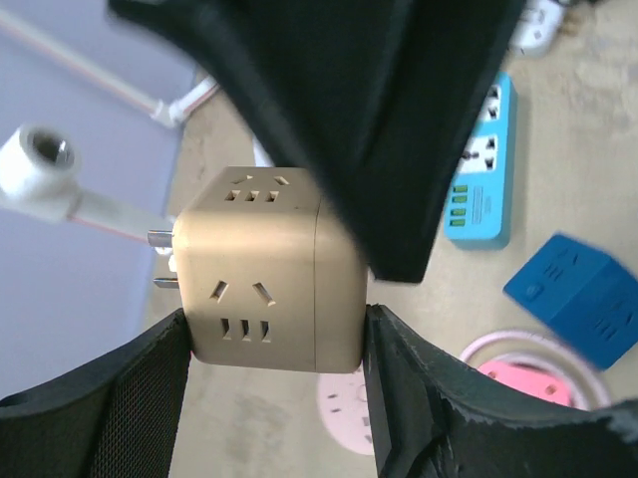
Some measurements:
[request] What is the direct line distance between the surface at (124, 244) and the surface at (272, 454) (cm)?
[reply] 40.4cm
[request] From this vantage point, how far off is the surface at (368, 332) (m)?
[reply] 0.136m
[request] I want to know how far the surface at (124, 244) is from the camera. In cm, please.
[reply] 66.3cm
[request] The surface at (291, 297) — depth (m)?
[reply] 0.123m
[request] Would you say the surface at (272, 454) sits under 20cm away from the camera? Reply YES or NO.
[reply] NO
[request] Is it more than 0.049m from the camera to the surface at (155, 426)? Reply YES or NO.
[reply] YES
